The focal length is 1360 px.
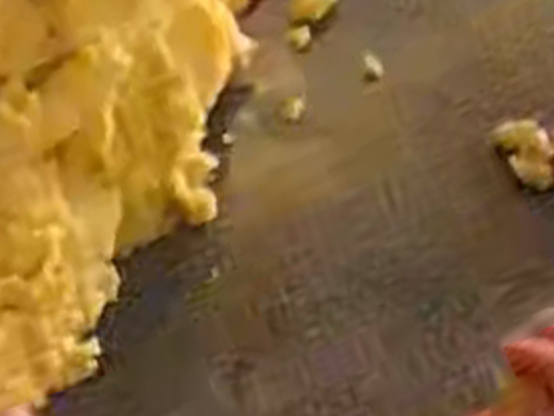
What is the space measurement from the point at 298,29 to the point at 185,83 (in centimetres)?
9.1

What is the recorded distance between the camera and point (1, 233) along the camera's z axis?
0.521 m

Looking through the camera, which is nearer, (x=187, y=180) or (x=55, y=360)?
(x=55, y=360)

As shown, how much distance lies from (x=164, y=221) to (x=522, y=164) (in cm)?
16.2

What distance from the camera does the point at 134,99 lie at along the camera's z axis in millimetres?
573

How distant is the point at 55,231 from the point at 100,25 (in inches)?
3.34

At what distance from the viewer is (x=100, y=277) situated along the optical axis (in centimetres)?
55.4

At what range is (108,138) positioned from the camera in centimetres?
56.6

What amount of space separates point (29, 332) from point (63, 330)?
0.015 meters

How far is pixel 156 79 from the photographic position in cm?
58.4

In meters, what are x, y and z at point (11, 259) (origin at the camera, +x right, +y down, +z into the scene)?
(-0.103, 0.020, 0.524)

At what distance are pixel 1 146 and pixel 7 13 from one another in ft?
0.167

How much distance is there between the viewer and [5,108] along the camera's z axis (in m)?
0.514

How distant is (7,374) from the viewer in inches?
20.21

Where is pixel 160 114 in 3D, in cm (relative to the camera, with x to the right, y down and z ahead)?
(-5.0, -4.1, 58.8)

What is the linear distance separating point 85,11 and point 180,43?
0.253 ft

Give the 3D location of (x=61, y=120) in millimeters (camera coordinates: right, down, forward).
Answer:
(-86, -35, 537)

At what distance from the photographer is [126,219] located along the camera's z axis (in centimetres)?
57.8

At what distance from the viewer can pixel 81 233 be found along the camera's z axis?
55.9 centimetres
